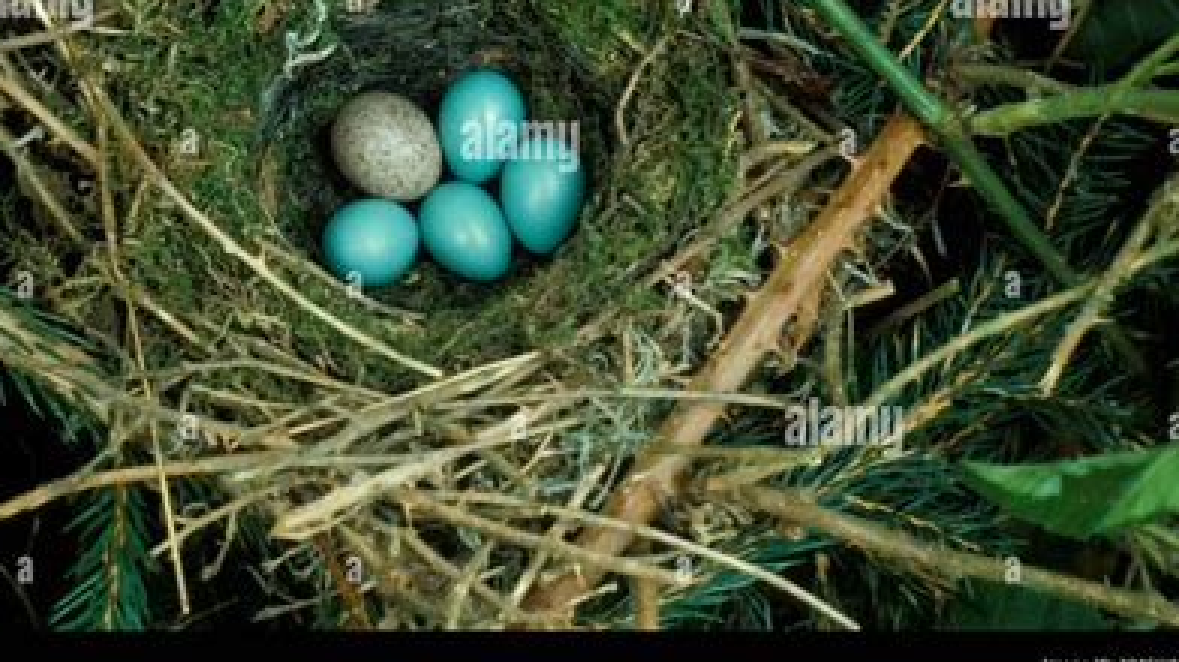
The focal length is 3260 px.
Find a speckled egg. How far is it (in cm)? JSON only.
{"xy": [386, 145], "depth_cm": 54.4}
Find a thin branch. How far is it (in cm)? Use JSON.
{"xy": [744, 350], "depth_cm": 49.8}
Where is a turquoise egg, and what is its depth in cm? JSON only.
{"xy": [542, 194], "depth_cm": 53.6}
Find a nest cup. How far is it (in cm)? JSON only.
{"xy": [464, 332], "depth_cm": 51.2}
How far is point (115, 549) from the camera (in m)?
0.48
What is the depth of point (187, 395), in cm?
49.2
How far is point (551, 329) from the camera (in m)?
0.51
